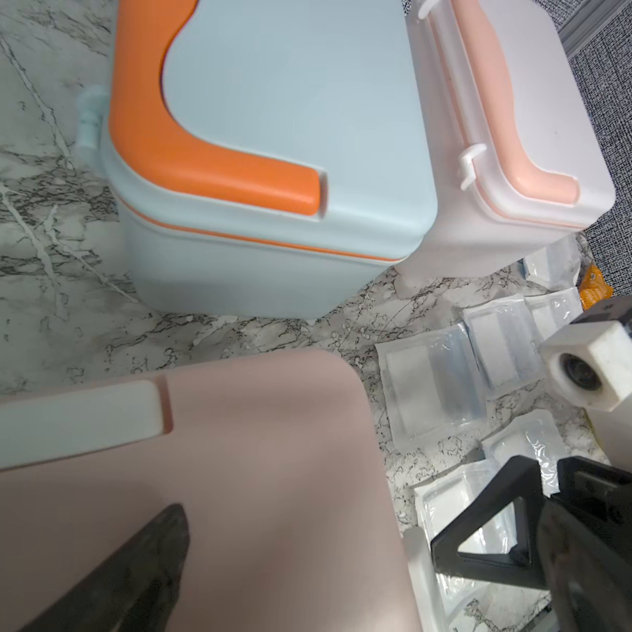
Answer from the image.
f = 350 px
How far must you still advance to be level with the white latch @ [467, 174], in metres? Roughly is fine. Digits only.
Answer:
0.21
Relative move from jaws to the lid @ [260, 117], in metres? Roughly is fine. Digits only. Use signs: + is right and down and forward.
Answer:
[-0.04, -0.09, 0.10]
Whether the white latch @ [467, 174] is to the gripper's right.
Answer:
yes
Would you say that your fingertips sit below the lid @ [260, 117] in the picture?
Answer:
yes
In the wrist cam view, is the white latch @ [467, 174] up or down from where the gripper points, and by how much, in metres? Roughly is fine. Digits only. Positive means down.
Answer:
-0.06
